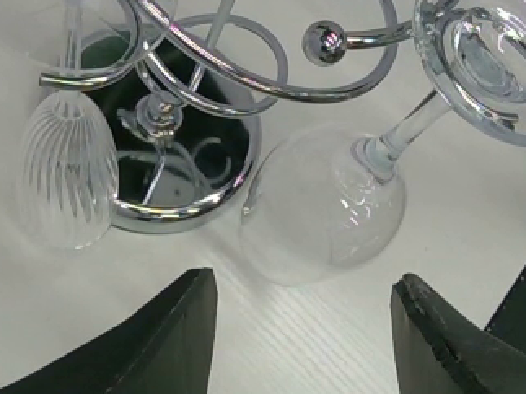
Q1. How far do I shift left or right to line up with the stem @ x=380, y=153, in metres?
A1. Right 0.034 m.

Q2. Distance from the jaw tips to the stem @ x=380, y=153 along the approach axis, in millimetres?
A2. 116 mm.

